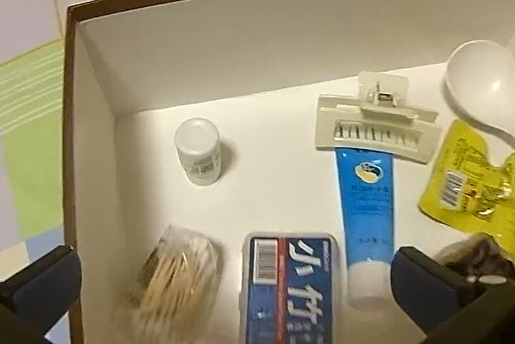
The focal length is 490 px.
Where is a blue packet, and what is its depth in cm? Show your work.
Position in the image: (288, 307)
Endpoints: (244, 298), (334, 299)
Apparent size = sqrt((334 - 244)**2 + (299 - 298)**2) = 90 px
Actual size ~ 5.1 cm
Distance from the camera = focal length * actual size / apparent size = 490 * 5.1 / 90 = 27.8 cm
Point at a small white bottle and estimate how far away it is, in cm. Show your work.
Position in the image: (200, 151)
Endpoints: (177, 157), (221, 147)
Apparent size = sqrt((221 - 177)**2 + (157 - 147)**2) = 45 px
Actual size ~ 2.8 cm
Distance from the camera = focal length * actual size / apparent size = 490 * 2.8 / 45 = 30.5 cm
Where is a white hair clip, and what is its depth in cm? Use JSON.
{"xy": [375, 125], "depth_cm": 32.5}
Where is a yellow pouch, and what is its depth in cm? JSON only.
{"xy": [486, 190], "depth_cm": 31.2}
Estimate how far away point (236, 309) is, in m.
0.292
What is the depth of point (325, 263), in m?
0.276
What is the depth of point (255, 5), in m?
0.301
